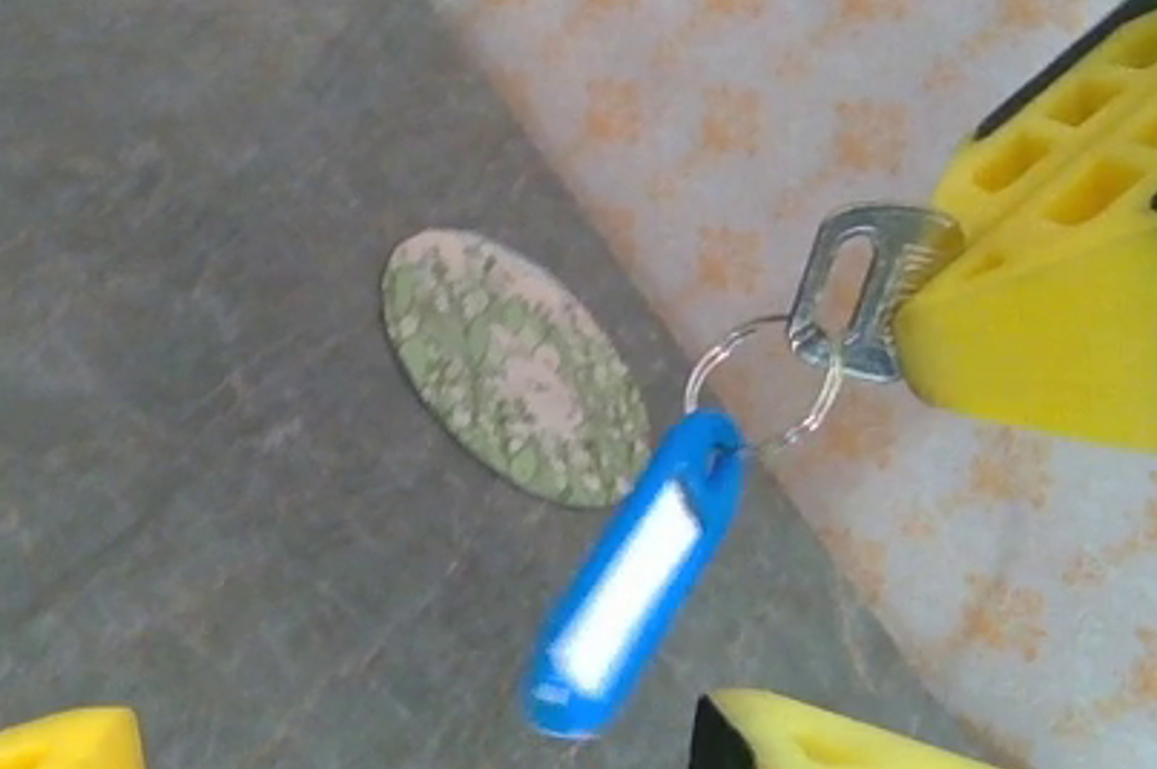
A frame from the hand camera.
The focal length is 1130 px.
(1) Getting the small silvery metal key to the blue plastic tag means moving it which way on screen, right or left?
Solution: Left
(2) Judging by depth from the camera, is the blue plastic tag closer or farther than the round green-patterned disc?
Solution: Closer
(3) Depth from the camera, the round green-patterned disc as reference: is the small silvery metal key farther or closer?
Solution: Closer
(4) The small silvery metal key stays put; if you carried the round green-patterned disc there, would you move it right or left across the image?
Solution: Right
